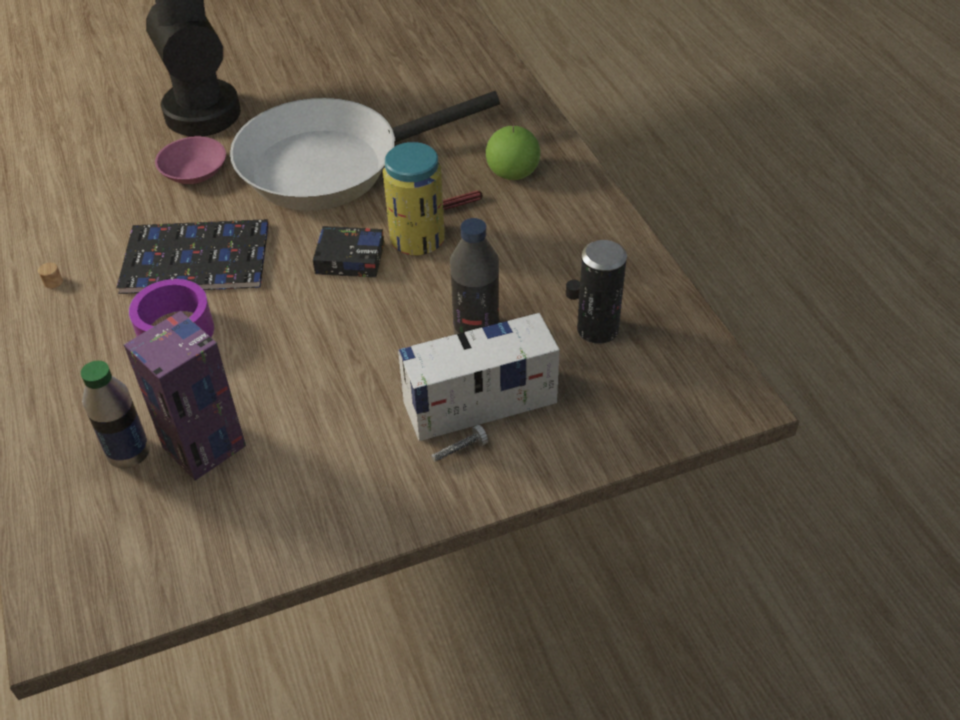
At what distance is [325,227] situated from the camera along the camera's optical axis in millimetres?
1486

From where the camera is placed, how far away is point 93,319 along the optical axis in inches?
55.55

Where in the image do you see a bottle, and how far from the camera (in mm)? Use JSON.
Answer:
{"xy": [113, 416], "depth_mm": 1181}

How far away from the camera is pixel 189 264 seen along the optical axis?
4.802 ft

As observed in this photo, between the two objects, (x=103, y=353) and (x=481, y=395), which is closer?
(x=481, y=395)

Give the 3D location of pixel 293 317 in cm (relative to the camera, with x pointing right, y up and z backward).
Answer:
(-24.3, 5.5, -140.7)

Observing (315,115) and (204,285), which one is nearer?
(204,285)

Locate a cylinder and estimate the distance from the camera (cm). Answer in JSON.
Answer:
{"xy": [50, 275], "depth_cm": 143.6}

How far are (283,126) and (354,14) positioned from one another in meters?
0.373

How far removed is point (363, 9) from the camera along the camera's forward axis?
1.934 meters

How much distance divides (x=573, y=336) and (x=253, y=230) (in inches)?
18.90

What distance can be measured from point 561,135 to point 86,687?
122.8 cm

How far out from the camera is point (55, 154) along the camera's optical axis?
5.434 ft

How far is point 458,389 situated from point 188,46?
28.57 inches

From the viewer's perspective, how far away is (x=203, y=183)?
1601 mm

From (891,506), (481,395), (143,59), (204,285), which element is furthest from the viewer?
(891,506)

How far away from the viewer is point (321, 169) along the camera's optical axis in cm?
161.3

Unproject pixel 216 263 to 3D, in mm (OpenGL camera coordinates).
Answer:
(-357, 131, -1464)

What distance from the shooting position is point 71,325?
4.607 feet
